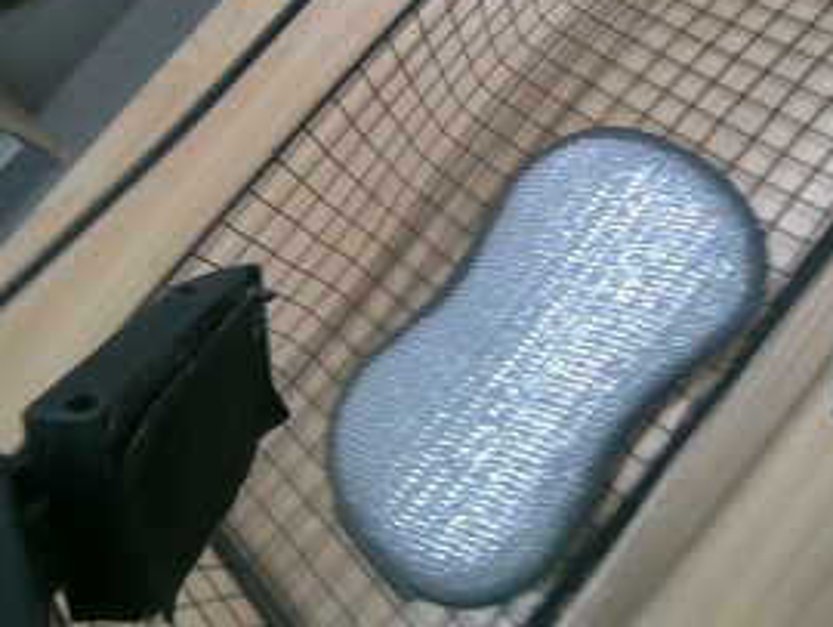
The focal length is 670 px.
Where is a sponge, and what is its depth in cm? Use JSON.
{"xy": [553, 362], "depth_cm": 22.0}
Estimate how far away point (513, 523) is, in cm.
20.7
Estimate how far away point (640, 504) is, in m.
0.21
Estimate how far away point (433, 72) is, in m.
0.30
